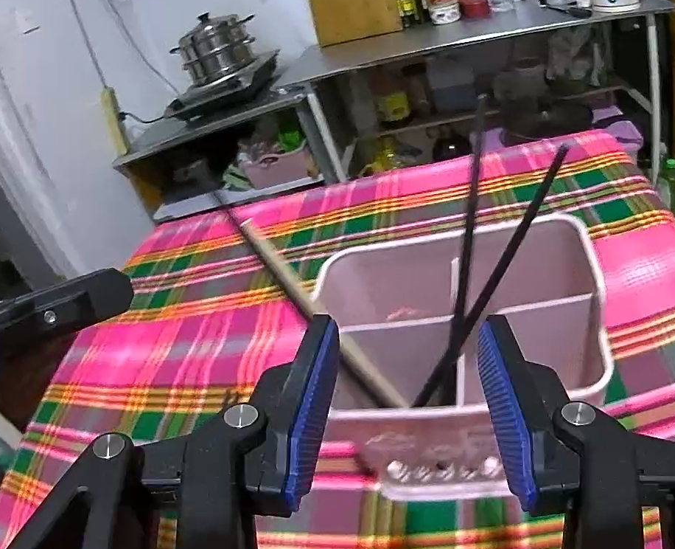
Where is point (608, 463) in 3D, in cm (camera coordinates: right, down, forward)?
(4.5, 3.4, 6.3)

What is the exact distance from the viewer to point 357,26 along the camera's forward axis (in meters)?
1.402

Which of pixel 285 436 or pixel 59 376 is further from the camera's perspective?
pixel 59 376

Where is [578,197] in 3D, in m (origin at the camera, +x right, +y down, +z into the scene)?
(0.264, -0.081, 0.444)

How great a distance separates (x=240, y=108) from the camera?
4.159 feet

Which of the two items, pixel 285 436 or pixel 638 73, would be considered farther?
pixel 638 73

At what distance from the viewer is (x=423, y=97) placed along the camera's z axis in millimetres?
1474

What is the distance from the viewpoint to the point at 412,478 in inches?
10.47

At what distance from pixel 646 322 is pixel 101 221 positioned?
1.512m

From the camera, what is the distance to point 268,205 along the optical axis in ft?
2.243

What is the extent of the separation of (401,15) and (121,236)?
122.6cm

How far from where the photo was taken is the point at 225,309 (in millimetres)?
514

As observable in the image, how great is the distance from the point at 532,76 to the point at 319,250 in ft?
3.956

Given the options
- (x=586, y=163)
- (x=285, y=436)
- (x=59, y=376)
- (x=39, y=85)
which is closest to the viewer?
(x=285, y=436)

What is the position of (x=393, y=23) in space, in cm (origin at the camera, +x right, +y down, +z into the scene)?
(16.8, -83.9, 135.1)

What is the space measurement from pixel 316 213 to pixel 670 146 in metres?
1.344

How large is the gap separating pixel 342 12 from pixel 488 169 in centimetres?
115.0

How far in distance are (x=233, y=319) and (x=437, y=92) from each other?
4.091ft

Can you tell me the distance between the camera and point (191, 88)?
1389 mm

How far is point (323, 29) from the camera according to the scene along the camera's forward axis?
1.455 m

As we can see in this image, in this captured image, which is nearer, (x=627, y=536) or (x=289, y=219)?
(x=627, y=536)

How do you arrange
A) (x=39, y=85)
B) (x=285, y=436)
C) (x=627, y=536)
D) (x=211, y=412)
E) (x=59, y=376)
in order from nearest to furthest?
1. (x=627, y=536)
2. (x=285, y=436)
3. (x=211, y=412)
4. (x=59, y=376)
5. (x=39, y=85)

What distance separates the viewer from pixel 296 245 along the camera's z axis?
1.869 feet
